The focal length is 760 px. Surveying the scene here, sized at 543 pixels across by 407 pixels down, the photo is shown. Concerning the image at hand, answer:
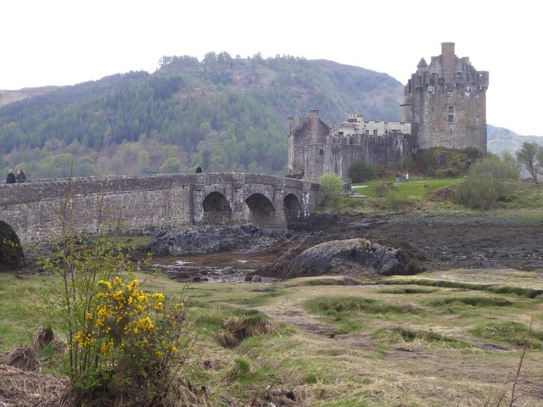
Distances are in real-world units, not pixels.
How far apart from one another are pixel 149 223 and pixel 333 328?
24636 mm

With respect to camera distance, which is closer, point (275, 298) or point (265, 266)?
point (275, 298)

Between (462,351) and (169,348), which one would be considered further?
(462,351)

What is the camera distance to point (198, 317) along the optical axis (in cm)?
1447

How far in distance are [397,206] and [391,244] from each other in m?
30.6

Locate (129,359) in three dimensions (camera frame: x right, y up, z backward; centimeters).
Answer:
(-177, -194, -949)

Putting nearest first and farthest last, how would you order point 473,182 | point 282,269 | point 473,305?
point 473,305 < point 282,269 < point 473,182

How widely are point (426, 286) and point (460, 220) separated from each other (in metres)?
30.7

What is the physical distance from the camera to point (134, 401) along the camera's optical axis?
31.1 ft

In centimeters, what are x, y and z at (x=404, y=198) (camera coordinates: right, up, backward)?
(1118, 39, -6406)

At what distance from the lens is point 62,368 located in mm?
10102

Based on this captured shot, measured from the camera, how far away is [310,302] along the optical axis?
20.2 metres

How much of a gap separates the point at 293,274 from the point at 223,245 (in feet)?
39.0

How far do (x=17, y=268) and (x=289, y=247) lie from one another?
16186 millimetres

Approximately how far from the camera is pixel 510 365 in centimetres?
1325

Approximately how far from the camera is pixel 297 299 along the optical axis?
20.9m

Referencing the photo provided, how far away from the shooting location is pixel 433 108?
79750mm

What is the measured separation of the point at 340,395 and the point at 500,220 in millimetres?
43804

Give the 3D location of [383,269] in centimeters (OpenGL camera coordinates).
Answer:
(431, -252, -2914)

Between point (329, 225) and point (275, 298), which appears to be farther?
point (329, 225)

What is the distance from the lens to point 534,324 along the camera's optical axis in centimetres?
1689

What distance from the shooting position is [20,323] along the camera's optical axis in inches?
592

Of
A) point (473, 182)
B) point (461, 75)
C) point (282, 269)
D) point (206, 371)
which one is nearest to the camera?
point (206, 371)
